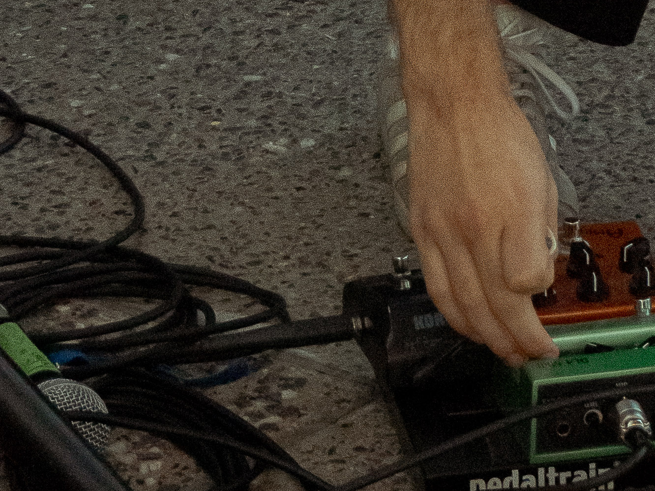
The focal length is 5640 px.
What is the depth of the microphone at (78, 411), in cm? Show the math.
Opposite edges: (38, 382), (106, 453)
Physical size parallel to the image plane: about 6.0 cm
Size in pixels = sqrt((106 - 38)^2 + (453 - 382)^2) = 98 px
Distance = focal length * physical size / size in pixels = 5640 * 6.0 / 98 = 345.3 cm
